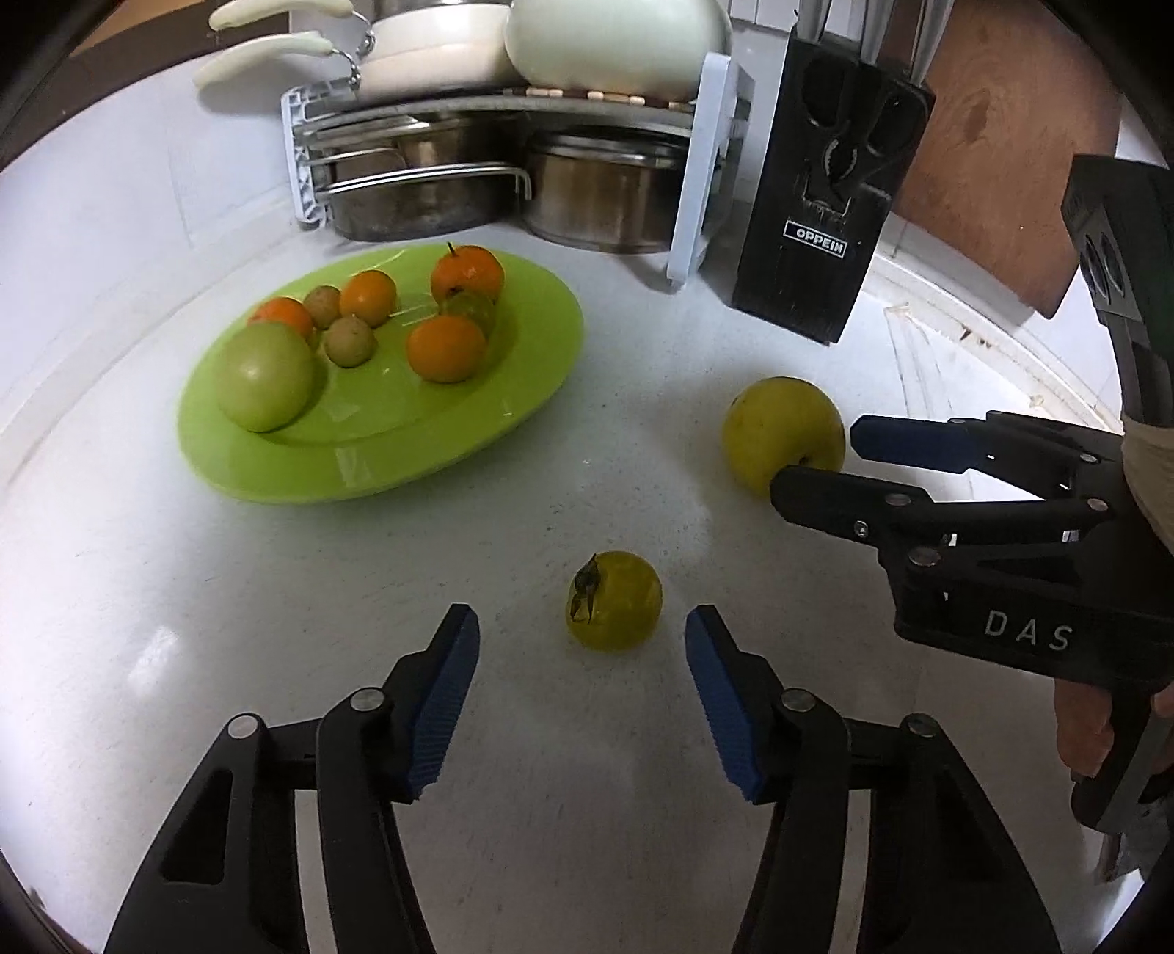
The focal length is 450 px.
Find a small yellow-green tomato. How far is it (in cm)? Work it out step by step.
Location: (615, 600)
Edge pixels: (606, 652), (624, 551)
Size in the image = sqrt((624 - 606)^2 + (652 - 551)^2) = 103 px
True size: about 3.0 cm
Distance from the camera = focal length * true size / size in the image = 450 * 3.0 / 103 = 13.1 cm
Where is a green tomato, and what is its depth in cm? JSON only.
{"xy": [266, 376], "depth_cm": 14.9}
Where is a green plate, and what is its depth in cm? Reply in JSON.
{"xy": [514, 397], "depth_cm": 18.1}
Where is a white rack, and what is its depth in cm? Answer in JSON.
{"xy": [698, 169], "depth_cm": 20.1}
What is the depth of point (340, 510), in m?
0.160
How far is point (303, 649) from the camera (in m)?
0.125
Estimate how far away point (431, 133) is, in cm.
24.9
